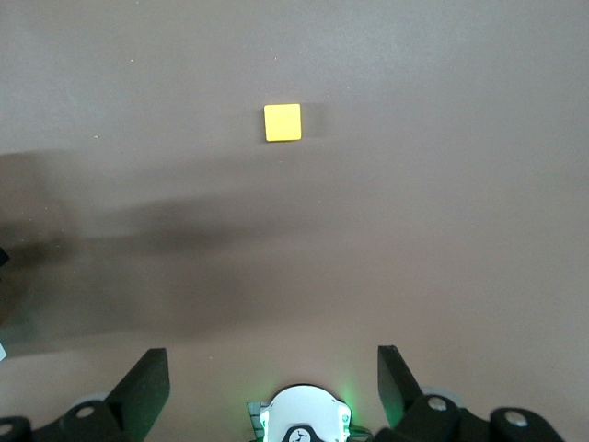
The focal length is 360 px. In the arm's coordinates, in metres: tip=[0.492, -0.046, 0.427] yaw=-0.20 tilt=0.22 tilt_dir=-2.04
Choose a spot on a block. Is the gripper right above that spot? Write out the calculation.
Block: at (281, 117)
Spot straight below the gripper: (302, 173)
Error right in the picture ~ -0.027 m
Error up in the picture ~ 0.089 m
Picture right, in the arm's axes = (cos(yaw), sin(yaw)) = (cos(-0.20), sin(-0.20)) = (0.980, -0.199)
Picture up, in the arm's axes = (-sin(yaw), cos(yaw)) = (0.199, 0.980)
Move = error right * picture right + error up * picture up = -0.027 * (0.980, -0.199) + 0.089 * (0.199, 0.980) = (-0.009, 0.093) m
New position = tip + move = (0.492, -0.046) + (-0.009, 0.093) = (0.483, 0.047) m
Length of the move = sqrt((-0.009)**2 + 0.093**2) = 0.093 m
Lined up (within 0.02 m)? 0.093 >= 0.02, so no
